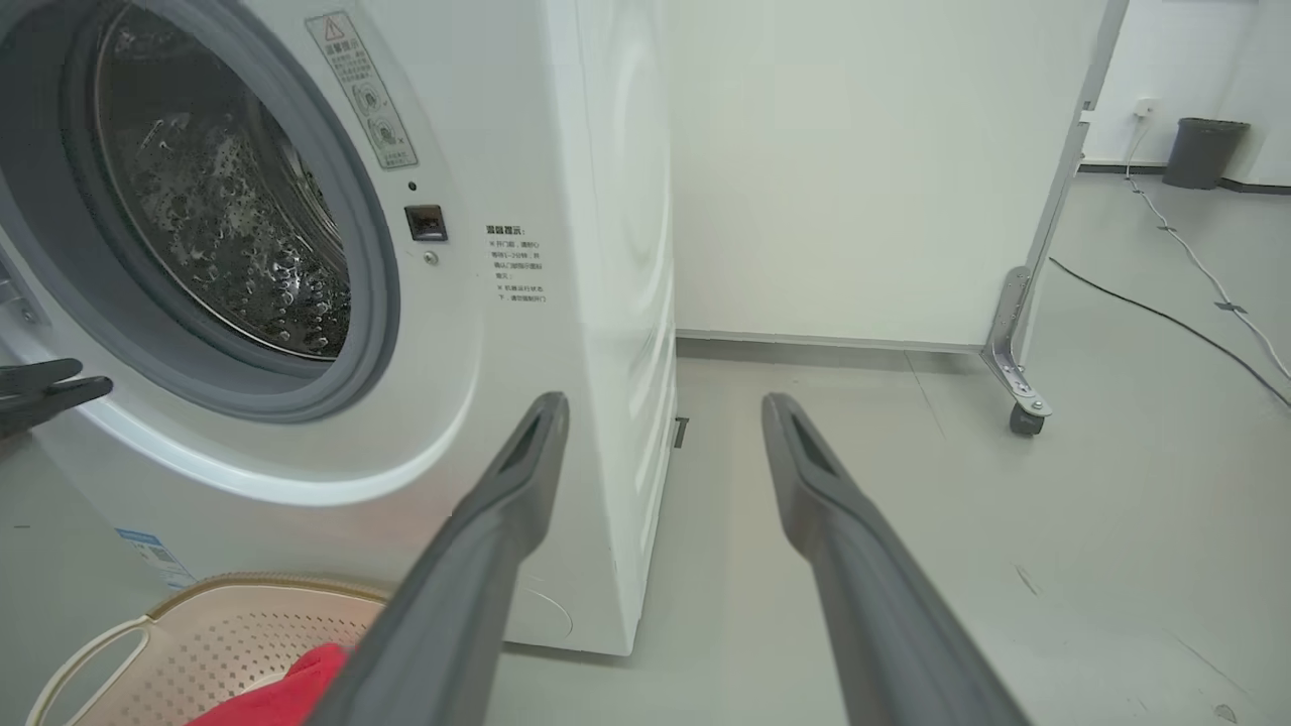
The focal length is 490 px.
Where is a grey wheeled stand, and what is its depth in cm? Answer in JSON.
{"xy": [1029, 416], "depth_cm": 77.4}
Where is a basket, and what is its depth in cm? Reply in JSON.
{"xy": [230, 631], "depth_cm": 46.6}
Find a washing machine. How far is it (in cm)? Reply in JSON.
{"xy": [338, 208], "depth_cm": 28.7}
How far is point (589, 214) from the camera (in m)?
0.284
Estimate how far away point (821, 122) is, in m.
0.746
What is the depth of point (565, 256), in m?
0.270
